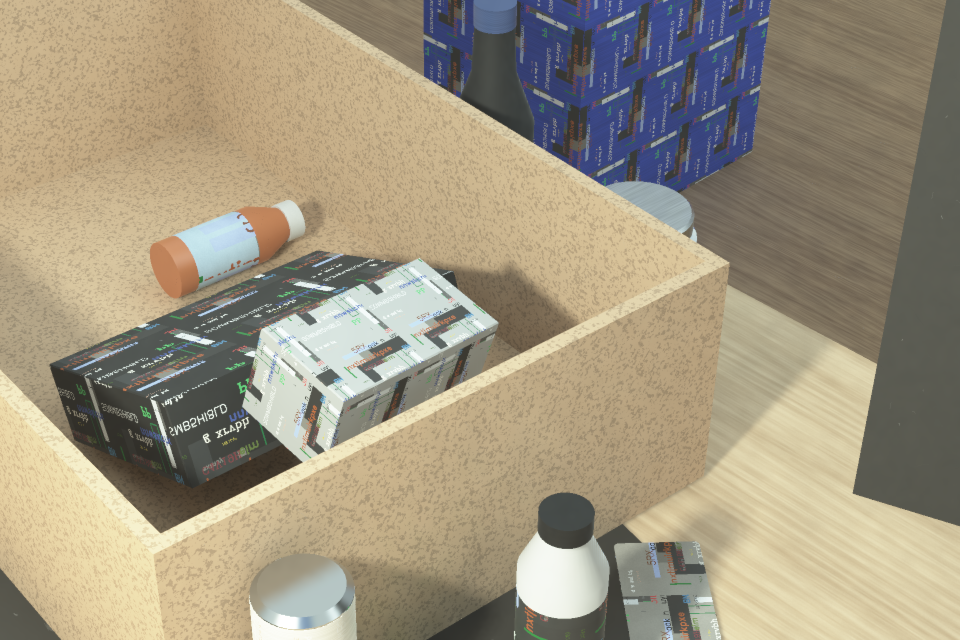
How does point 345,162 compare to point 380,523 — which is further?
point 345,162

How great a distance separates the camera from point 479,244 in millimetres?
1234

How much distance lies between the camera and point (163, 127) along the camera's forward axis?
147.3 centimetres

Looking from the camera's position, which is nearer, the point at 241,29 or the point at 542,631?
the point at 542,631

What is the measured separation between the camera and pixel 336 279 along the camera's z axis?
116.9 cm

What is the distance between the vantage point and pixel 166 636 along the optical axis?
0.871 m

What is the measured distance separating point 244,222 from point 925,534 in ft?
1.776

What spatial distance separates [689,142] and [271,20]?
1.340 metres

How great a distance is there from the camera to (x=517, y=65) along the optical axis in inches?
95.27

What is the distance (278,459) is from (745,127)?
1687 mm

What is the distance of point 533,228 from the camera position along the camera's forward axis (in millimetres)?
1175

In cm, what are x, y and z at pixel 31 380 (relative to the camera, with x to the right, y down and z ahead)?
(-31.3, 4.2, 121.2)

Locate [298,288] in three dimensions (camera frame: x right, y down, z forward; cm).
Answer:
(-12.2, -2.1, 117.1)

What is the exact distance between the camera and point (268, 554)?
893 millimetres

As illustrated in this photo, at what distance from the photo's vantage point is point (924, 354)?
84.7 cm

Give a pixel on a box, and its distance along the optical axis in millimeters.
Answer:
(365, 358), 977 millimeters

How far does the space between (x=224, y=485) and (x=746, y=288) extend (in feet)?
4.705

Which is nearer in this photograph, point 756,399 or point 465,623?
point 465,623
